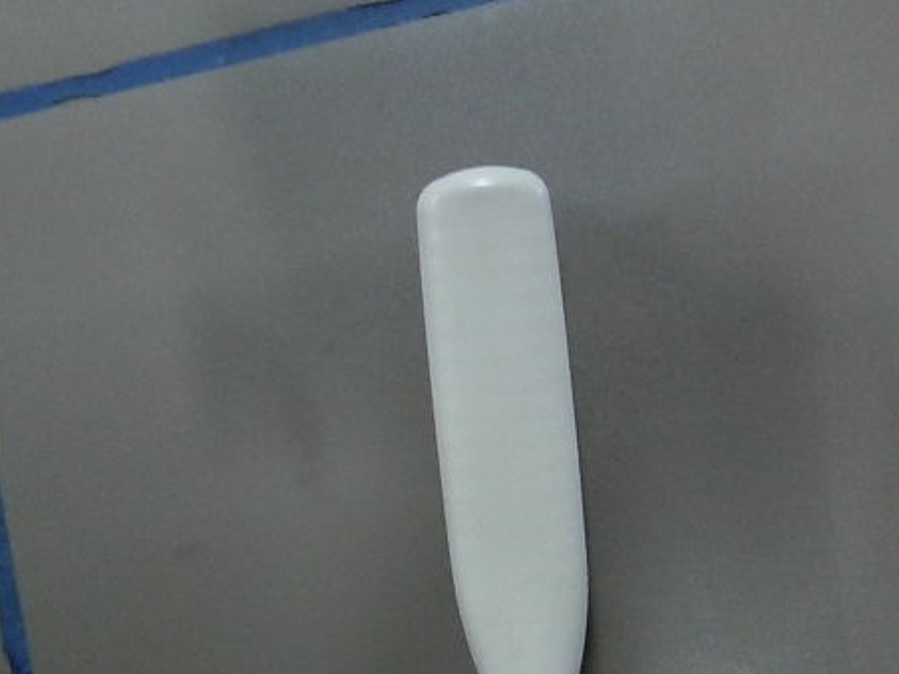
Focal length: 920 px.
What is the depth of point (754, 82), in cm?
30.8
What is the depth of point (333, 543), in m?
0.32
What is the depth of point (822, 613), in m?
0.31
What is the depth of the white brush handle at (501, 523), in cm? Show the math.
Actual size ~ 3.9 cm
Edge pixels: (447, 529), (582, 516)
Size in pixels = sqrt((582 - 447)**2 + (529 - 516)**2) = 136 px
Depth = focal length * actual size / size in pixels = 920 * 3.9 / 136 = 26.4 cm
